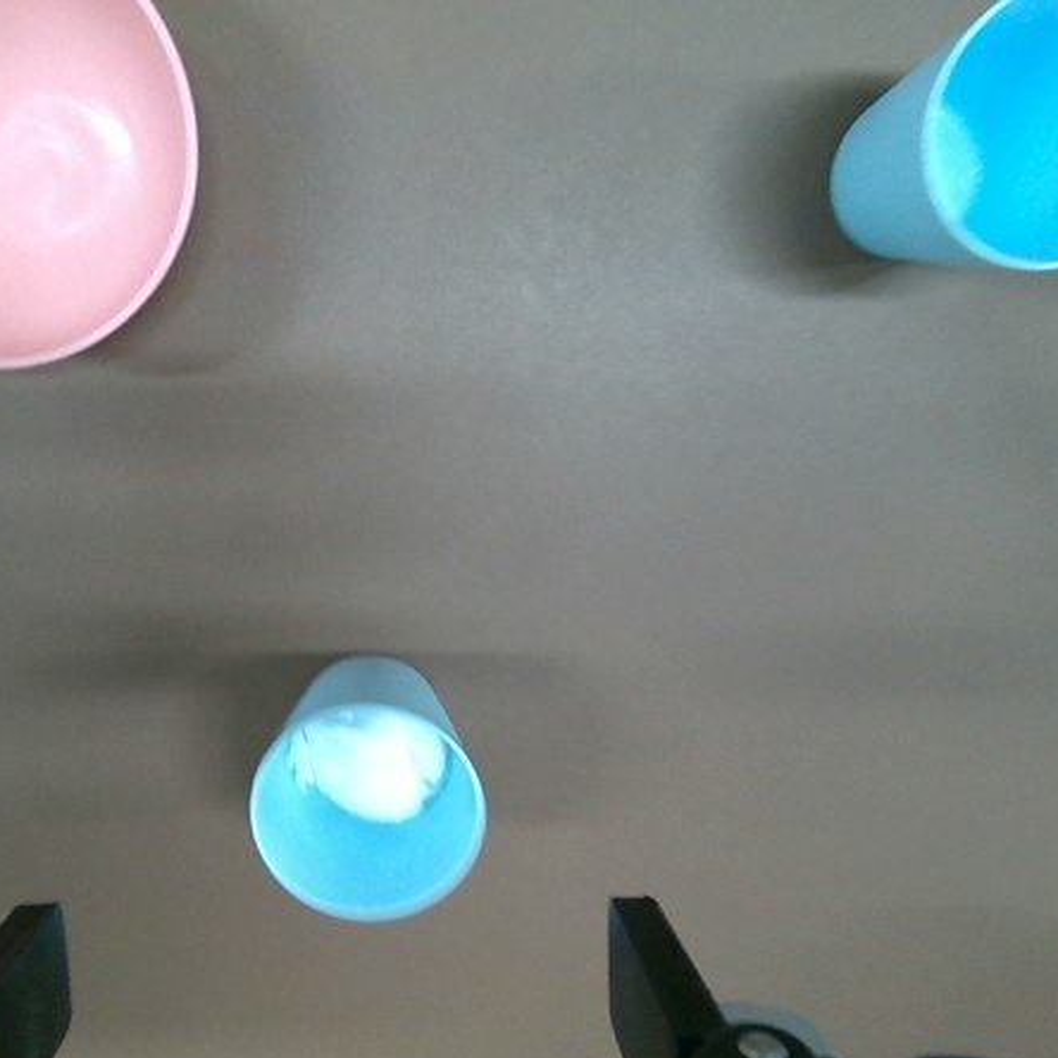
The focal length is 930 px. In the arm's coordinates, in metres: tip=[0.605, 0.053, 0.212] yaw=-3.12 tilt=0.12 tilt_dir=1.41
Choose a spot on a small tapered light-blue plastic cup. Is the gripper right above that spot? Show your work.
Small tapered light-blue plastic cup: pixel (1006, 153)
Spot straight below the gripper: (379, 606)
Offset right in the picture ~ 0.214 m
Offset up in the picture ~ 0.159 m
Picture right, in the arm's axes = (cos(yaw), sin(yaw)) = (cos(-3.12), sin(-3.12)) = (-1.000, -0.022)
Picture up, in the arm's axes = (-sin(yaw), cos(yaw)) = (0.022, -1.000)
Move = offset right * picture right + offset up * picture up = 0.214 * (-1.000, -0.022) + 0.159 * (0.022, -1.000) = (-0.211, -0.164) m
Goal = tip + move = (0.605, 0.053) + (-0.211, -0.164) = (0.394, -0.111) m
Distance to move = sqrt((-0.211)**2 + (-0.164)**2) = 0.267 m
Lined up (within 0.02 m)? 0.267 >= 0.02, so no
